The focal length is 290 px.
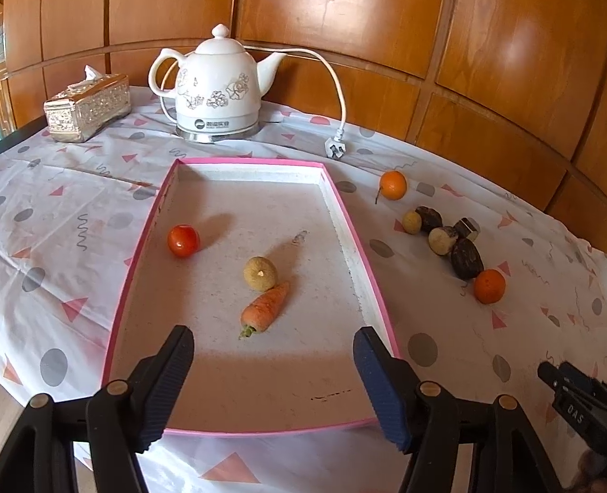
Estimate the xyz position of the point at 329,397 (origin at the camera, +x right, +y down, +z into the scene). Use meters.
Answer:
(0.020, 0.102, 0.176)

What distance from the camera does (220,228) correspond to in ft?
0.908

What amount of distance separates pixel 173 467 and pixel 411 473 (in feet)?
0.505

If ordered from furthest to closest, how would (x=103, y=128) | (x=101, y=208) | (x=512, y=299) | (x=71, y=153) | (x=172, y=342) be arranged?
(x=103, y=128)
(x=71, y=153)
(x=512, y=299)
(x=101, y=208)
(x=172, y=342)

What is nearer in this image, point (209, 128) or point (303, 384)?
point (303, 384)

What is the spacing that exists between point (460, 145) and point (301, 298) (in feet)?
1.557

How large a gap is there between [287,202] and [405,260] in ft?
0.487

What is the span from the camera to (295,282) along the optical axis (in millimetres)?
244

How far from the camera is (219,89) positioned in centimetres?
37.7

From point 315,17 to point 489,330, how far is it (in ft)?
1.805

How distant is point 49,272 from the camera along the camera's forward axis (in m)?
0.194

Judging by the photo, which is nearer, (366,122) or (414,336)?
(414,336)

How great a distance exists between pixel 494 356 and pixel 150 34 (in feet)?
2.742

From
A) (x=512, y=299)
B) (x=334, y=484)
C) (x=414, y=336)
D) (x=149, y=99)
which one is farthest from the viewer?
(x=149, y=99)

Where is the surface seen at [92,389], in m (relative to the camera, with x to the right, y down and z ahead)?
(-0.143, 0.100, 0.141)

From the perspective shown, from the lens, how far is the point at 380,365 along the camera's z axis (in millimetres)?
87

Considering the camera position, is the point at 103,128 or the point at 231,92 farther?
the point at 103,128

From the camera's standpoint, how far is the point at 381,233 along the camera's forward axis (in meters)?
0.327

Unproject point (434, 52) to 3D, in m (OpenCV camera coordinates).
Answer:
(0.248, -0.347, 0.394)

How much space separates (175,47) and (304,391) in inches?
26.94

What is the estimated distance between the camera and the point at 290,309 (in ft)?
0.734

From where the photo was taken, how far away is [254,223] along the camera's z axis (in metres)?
0.292

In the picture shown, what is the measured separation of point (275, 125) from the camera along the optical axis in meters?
0.517
